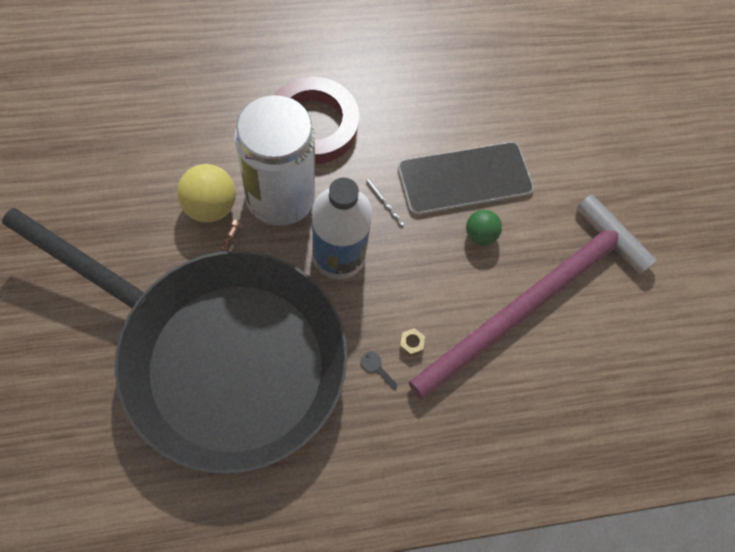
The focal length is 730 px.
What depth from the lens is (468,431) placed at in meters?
0.79

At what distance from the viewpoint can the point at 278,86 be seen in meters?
0.95

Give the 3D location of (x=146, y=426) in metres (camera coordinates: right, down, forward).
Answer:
(-0.224, 0.152, 0.735)

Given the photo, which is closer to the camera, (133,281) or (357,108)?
(133,281)

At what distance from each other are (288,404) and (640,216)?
0.49 meters

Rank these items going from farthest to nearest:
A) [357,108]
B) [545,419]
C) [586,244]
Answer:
[357,108] > [586,244] > [545,419]

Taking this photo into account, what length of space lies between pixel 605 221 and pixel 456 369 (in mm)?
265

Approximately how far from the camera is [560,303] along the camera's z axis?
855 mm

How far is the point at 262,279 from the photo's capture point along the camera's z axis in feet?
2.70

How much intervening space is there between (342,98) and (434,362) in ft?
1.17

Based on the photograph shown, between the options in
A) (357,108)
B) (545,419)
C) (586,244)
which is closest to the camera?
(545,419)

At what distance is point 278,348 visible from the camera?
2.646 ft

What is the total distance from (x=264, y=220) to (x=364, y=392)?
234 mm

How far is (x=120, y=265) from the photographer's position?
83.6cm

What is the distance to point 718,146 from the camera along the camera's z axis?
3.137ft

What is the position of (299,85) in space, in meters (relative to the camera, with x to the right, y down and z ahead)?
(-0.086, -0.241, 0.919)

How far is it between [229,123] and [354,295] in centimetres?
27.9

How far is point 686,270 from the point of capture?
883mm

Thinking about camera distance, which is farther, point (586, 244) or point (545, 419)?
point (586, 244)

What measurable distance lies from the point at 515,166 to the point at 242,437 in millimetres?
467

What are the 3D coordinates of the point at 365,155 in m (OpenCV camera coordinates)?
(-0.003, -0.152, 0.914)

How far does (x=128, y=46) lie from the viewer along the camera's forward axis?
953 millimetres
